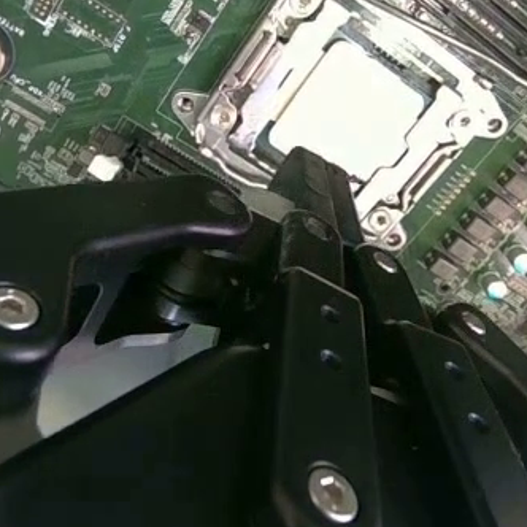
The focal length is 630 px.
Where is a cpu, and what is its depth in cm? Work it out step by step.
Position in the image: (357, 102)
Edge pixels: (302, 85), (398, 156)
Apparent size = √((398 - 302)² + (156 - 85)²) = 119 px
Real size ≈ 4.3 cm
Distance = focal length · real size / apparent size = 630 · 4.3 / 119 = 22.8 cm
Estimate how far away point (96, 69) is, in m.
0.214
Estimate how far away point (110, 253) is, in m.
0.090
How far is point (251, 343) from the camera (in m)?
0.090
